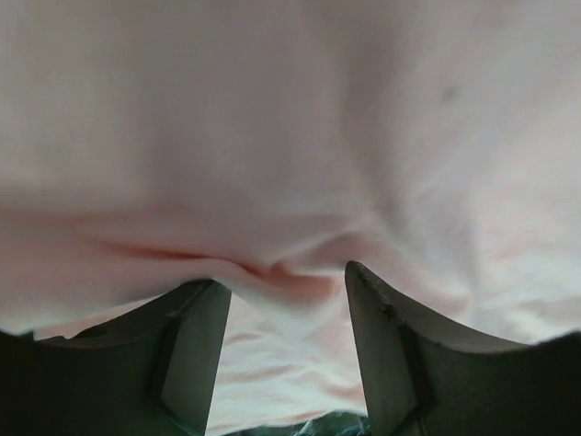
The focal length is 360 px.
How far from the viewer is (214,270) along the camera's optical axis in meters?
0.129

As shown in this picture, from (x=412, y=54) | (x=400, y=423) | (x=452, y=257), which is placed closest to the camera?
(x=400, y=423)

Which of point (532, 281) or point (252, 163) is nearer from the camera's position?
point (252, 163)

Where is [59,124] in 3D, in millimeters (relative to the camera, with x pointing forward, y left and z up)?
(96, 62, 25)

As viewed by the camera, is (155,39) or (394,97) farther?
(394,97)

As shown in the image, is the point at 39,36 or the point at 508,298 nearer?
the point at 39,36

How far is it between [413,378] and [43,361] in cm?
6.3

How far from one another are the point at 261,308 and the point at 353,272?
4.5 cm

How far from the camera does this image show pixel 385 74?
107 mm

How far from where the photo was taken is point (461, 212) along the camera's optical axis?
15.1 cm

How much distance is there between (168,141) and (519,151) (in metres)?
0.130

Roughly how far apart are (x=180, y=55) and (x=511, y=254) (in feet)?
0.581

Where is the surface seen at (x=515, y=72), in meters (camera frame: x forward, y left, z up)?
(0.115, -0.073, 0.047)

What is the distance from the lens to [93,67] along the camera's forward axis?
89 mm

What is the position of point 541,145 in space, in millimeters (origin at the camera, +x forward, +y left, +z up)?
(140, -99, 28)

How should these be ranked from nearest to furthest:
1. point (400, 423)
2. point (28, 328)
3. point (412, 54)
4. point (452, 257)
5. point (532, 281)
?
point (400, 423) < point (412, 54) < point (28, 328) < point (452, 257) < point (532, 281)

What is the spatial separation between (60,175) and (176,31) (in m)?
0.053

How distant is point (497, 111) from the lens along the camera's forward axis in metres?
0.125

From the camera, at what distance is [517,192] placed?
0.509 feet

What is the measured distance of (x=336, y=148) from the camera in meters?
0.117

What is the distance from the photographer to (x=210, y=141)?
0.107 m

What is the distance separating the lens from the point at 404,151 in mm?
125

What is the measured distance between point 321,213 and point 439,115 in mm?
53
